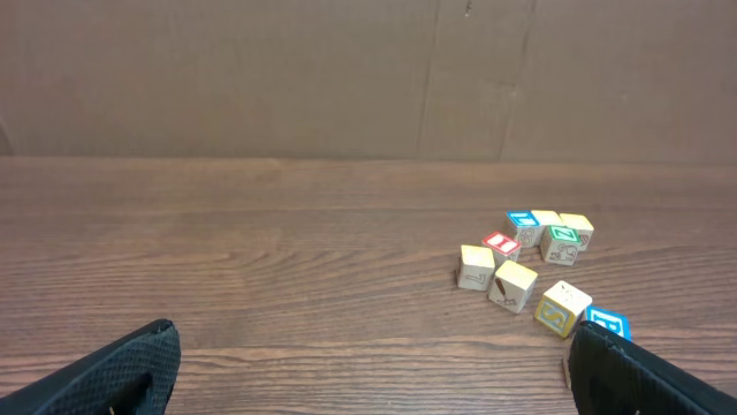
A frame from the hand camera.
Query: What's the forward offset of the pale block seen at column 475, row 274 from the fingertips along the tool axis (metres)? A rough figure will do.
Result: Roughly 0.22 m.
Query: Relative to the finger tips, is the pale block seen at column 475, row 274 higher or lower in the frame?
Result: Higher.
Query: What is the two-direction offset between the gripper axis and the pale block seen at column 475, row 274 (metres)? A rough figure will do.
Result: Right by 0.10 m and down by 0.14 m.
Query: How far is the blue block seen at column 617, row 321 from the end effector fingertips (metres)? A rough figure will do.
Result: Roughly 0.29 m.
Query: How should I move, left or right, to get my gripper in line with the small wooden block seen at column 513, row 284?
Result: Right.
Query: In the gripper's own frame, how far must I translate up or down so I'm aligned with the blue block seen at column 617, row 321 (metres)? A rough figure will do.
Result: Down by 0.14 m.
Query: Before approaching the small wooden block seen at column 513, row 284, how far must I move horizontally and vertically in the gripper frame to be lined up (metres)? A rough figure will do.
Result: Right by 0.12 m and down by 0.13 m.
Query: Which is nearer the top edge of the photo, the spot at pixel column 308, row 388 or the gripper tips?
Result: The gripper tips.
